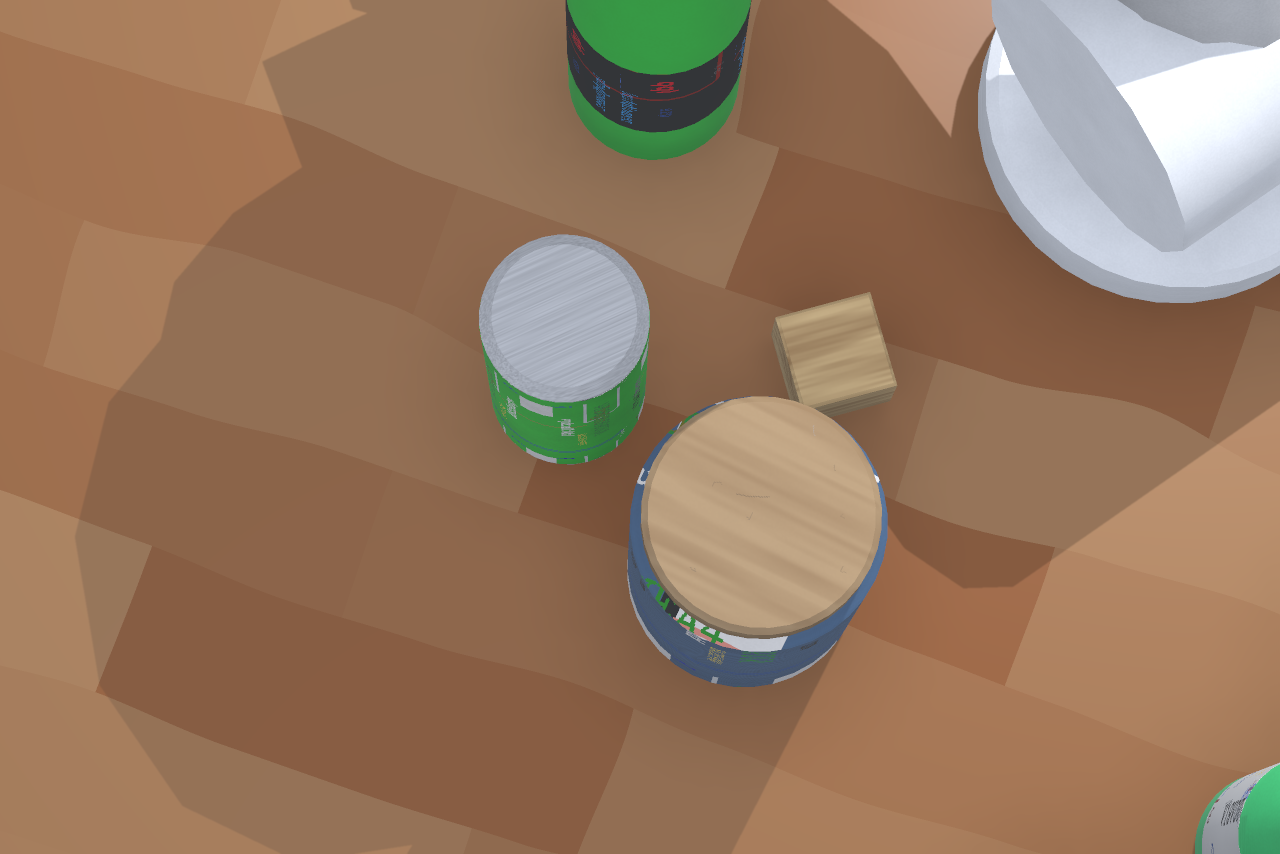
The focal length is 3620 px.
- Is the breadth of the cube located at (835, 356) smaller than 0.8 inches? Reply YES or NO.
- NO
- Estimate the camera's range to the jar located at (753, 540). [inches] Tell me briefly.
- The depth is 43.1 inches.
